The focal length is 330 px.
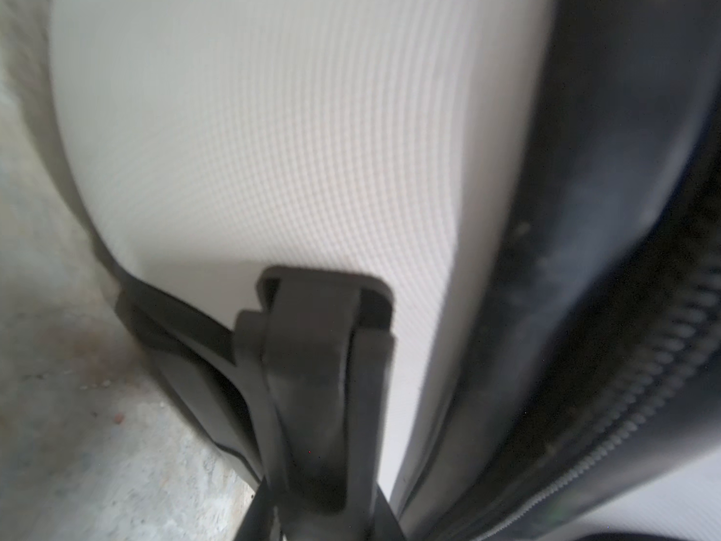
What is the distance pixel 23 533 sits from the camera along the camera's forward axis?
56 mm

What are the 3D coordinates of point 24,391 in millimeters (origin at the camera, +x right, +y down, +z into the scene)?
(-70, 23, 57)

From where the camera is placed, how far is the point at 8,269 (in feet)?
0.18

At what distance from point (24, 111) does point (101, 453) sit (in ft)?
0.26

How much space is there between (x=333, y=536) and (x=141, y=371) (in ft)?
0.23

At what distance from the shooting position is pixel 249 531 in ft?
0.19

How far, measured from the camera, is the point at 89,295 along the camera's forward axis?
2.82 inches

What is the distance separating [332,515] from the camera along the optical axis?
0.06 metres

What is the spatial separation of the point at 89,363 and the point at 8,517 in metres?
0.03

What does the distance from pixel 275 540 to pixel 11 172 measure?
0.09 metres

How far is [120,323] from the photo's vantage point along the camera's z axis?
0.08 meters

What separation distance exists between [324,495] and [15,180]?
83 millimetres

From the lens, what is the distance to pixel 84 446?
0.231 feet

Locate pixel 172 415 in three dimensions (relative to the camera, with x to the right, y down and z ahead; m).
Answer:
(-0.067, 0.049, 0.105)

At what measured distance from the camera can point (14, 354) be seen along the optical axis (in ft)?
0.18

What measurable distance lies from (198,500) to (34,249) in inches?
4.53

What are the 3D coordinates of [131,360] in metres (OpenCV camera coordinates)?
(-0.067, 0.025, 0.086)

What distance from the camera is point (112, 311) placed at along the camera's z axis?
79 mm
